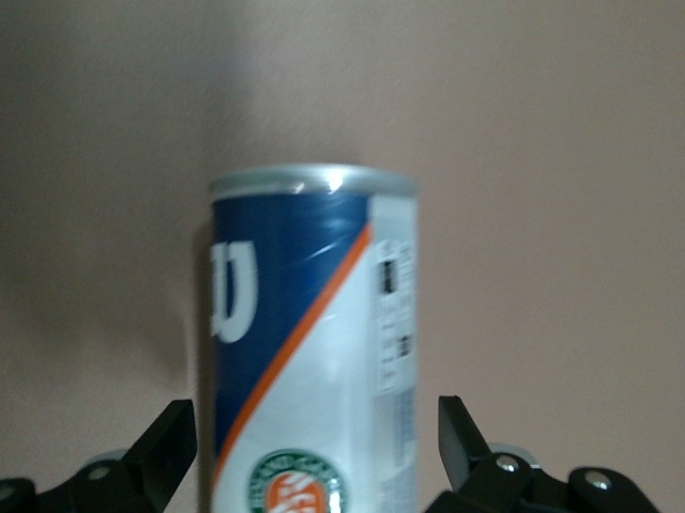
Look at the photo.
**Compared with the point at column 539, row 29, is the can at column 311, row 341 farther from the camera?
Options: Yes | No**
No

**How far into the scene is the point at column 171, row 97, counting from the camera?
Options: 0.08 m | 0.04 m | 0.18 m**
0.18 m

**What's the distance from my viewpoint to the point at column 97, row 106?
Options: 0.17 m | 0.12 m**
0.17 m

**Tell me how far into the scene the point at column 597, row 148 sits, measured from the camera.
Options: 0.90 m | 0.26 m | 1.70 m | 0.48 m**
0.26 m

**Tell me which of the point at column 272, row 146 and the point at column 371, row 330 is more distant from the lens.
Options: the point at column 272, row 146 | the point at column 371, row 330**
the point at column 272, row 146

**Camera-to-point at column 552, row 146 range?
Options: 0.24 m | 0.48 m**
0.24 m

